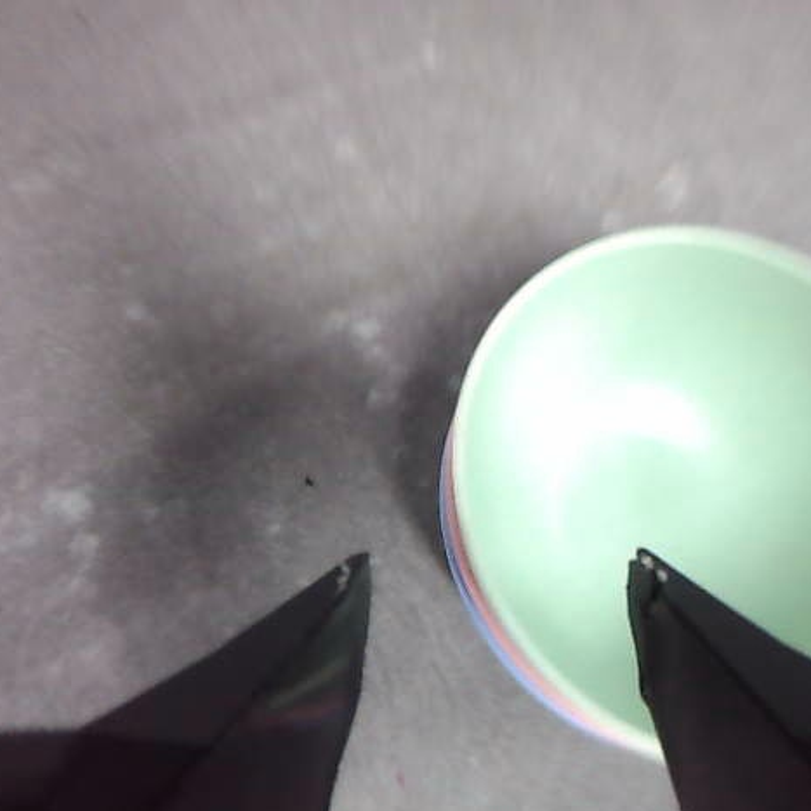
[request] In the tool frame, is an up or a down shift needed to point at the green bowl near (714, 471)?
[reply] It's down in the gripper's frame.
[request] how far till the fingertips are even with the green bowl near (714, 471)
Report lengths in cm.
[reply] Close to 16.1 centimetres.
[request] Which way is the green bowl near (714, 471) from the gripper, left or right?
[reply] Right.
